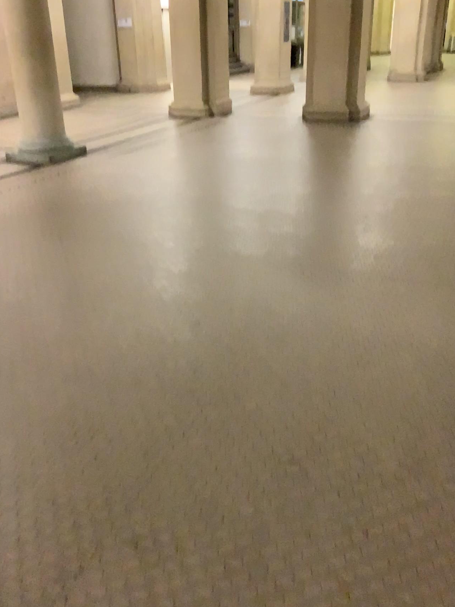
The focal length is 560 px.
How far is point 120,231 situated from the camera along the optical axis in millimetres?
4641

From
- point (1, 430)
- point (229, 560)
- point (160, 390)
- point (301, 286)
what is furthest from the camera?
point (301, 286)

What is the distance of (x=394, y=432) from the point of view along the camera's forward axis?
2.22 metres

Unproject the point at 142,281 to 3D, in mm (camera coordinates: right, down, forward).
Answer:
(-557, -145, 3685)

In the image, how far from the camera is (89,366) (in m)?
2.72

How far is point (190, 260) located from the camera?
402 cm

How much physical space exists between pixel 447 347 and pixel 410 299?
58cm

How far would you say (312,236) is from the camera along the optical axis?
4.42 metres

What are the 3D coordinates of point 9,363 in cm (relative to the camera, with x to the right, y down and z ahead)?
(-107, 29, 278)

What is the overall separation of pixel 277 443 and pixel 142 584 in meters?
0.74

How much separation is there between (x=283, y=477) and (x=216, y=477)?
0.24 m

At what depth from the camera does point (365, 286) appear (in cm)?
352

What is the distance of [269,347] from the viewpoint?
2.84m

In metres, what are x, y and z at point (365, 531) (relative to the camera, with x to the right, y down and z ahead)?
(0.43, 0.71, 1.80)

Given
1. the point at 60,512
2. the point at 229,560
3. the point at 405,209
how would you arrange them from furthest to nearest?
1. the point at 405,209
2. the point at 60,512
3. the point at 229,560

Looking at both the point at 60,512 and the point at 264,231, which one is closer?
the point at 60,512

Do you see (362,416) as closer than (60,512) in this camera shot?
No

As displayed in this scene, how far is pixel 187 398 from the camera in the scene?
8.09 feet

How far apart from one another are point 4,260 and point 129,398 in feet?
7.07

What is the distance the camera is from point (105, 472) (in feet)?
6.79

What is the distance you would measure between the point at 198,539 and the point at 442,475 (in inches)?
34.9

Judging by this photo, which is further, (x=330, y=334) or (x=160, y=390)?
(x=330, y=334)

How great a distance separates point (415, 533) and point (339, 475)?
0.33 meters
